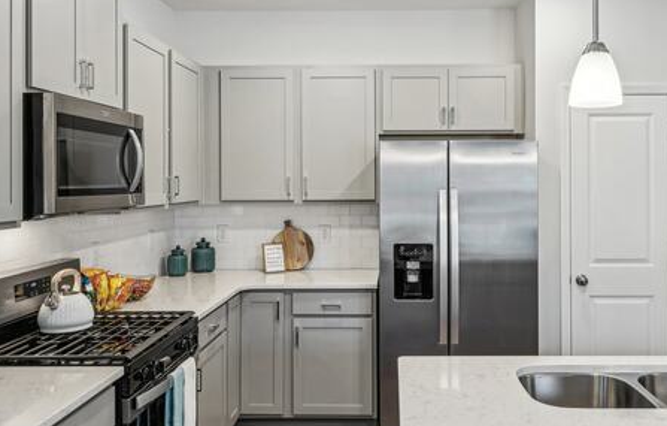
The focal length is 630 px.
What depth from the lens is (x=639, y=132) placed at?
344 cm

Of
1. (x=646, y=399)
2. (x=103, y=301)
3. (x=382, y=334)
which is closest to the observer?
(x=646, y=399)

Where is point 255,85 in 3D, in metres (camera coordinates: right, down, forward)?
(-0.49, -0.81, 4.05)

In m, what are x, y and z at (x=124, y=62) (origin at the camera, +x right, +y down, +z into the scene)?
(-0.91, -0.66, 2.82)

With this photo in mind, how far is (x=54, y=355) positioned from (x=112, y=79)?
3.67 ft

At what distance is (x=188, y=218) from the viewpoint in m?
4.42

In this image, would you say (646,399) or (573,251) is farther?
(573,251)

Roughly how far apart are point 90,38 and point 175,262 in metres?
1.96

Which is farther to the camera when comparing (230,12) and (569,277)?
(230,12)

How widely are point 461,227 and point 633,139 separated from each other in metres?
1.12

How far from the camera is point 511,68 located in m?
3.82

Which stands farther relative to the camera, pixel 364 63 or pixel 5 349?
pixel 364 63

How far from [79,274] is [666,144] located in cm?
310

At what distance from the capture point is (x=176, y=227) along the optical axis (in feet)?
14.5

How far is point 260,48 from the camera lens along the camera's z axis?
4.31 meters

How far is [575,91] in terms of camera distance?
6.24 ft

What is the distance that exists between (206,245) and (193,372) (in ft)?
5.52

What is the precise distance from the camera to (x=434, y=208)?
3410mm

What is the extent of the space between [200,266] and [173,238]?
1.04 ft

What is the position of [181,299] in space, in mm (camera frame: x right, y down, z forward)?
(-764, 434, 3298)

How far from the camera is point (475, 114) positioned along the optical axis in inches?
153

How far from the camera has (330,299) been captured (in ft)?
12.1

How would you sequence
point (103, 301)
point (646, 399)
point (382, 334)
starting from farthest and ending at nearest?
point (382, 334) > point (103, 301) > point (646, 399)
